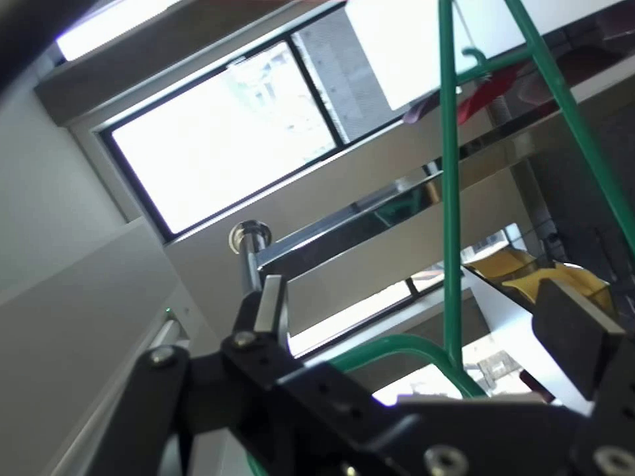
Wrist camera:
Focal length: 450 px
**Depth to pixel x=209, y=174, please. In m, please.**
Depth: 3.677 metres.

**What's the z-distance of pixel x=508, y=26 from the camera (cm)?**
139.6 centimetres or so.

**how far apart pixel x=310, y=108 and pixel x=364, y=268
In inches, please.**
~53.6 inches

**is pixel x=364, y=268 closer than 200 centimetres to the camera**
No.

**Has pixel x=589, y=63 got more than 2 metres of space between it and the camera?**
No.

